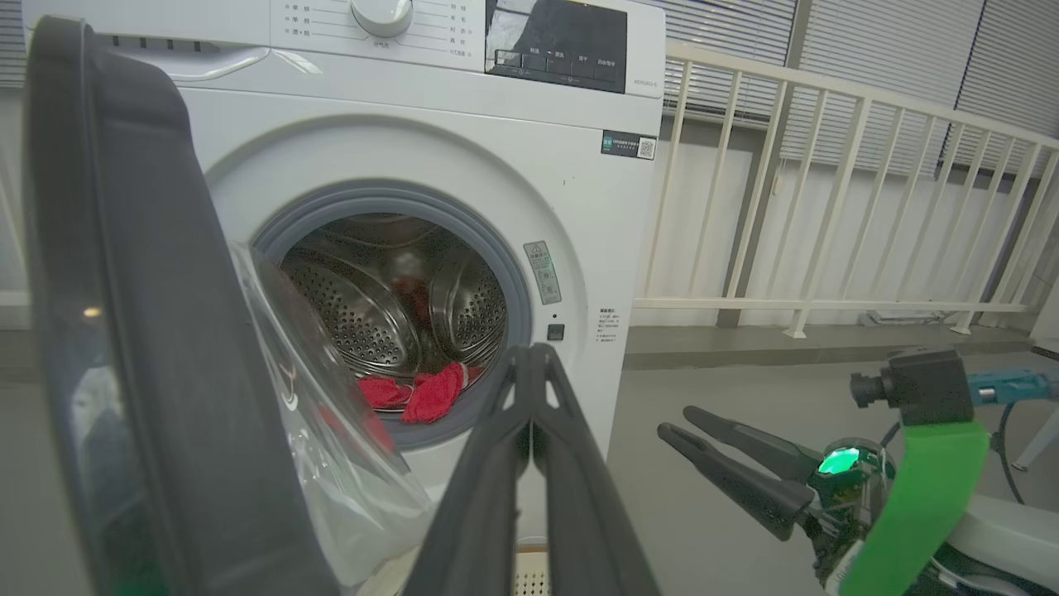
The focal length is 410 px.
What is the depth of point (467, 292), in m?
0.783
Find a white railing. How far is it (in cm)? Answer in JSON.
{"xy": [954, 296], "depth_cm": 188.1}
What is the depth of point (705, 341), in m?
1.542
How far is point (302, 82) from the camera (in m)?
0.355
